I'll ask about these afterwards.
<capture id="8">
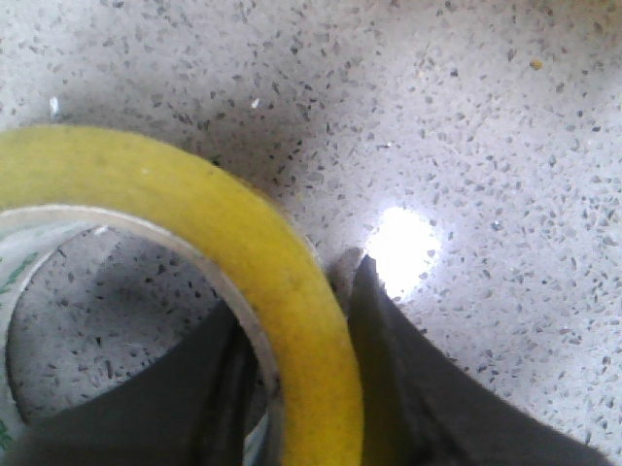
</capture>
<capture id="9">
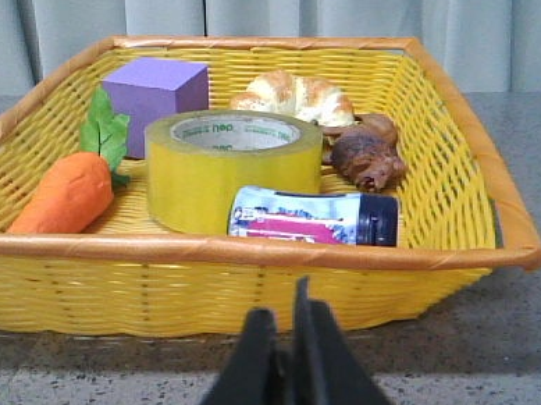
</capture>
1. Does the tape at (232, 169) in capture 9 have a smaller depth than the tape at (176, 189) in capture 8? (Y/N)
N.
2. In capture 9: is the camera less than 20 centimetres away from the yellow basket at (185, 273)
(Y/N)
N.
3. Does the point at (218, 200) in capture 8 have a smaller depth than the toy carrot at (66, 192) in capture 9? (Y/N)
Y.
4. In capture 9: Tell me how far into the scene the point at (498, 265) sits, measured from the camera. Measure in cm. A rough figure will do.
26
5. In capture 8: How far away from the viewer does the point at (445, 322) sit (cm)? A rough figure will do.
14
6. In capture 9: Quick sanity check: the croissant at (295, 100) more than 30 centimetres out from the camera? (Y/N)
Y.
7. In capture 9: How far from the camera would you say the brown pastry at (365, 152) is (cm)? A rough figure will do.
45
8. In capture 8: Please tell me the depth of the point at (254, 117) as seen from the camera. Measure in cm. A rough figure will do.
14
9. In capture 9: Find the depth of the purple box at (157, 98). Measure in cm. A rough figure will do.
49
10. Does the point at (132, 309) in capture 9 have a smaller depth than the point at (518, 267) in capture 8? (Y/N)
N.
